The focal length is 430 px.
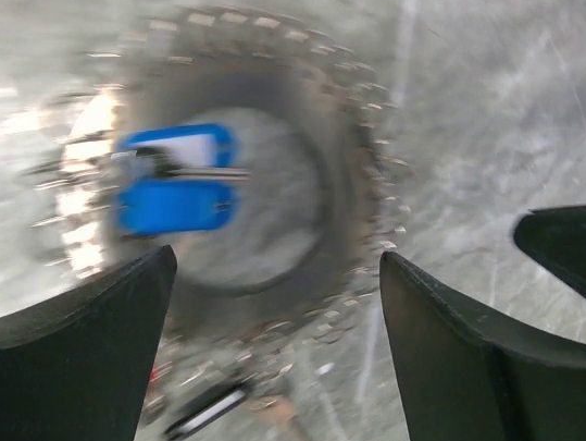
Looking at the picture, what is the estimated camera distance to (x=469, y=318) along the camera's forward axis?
0.09m

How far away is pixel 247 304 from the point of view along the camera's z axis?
0.21 meters

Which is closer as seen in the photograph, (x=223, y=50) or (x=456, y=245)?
(x=223, y=50)

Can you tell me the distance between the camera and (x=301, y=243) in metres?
0.21

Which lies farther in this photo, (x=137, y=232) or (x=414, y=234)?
(x=414, y=234)

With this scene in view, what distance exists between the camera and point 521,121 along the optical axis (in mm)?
228

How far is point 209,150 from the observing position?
0.611ft

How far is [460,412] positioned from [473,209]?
0.17 meters

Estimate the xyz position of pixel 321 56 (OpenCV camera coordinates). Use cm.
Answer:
(1.3, -7.5, 19.1)

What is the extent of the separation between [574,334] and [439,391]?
0.803ft

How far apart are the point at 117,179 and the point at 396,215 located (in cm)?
13.5

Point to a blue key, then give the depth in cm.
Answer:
[172, 207], 17.9 cm

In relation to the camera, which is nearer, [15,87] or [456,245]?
[15,87]

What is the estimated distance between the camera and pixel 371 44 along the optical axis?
7.71 inches

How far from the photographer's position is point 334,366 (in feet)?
0.76

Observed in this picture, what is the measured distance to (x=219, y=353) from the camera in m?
0.21

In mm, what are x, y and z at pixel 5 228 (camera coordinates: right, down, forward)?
(-117, 3, 172)

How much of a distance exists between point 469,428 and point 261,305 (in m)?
0.14
